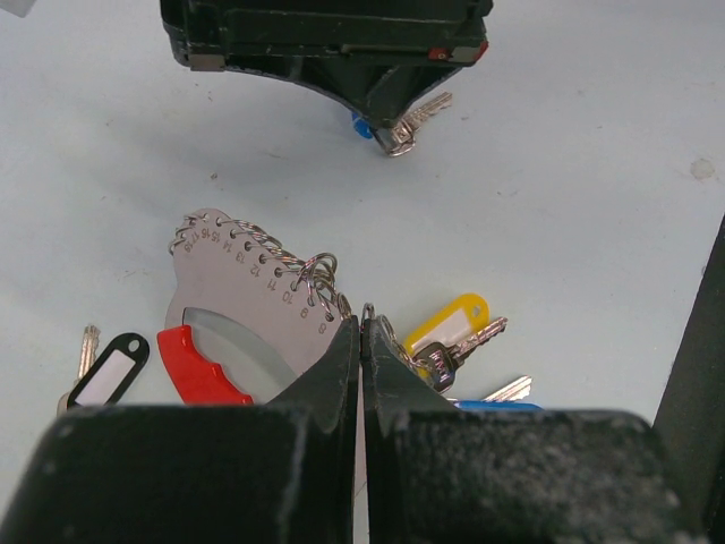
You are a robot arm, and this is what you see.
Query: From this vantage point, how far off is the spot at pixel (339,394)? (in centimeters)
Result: 8.4 centimeters.
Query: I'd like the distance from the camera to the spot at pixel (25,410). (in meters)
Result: 0.218 meters.
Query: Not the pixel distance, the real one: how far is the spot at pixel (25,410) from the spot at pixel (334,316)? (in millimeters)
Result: 171 millimeters.
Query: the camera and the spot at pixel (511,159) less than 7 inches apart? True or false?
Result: False.
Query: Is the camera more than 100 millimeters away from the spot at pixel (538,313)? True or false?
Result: True.
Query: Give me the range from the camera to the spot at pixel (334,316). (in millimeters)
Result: 173 millimeters.
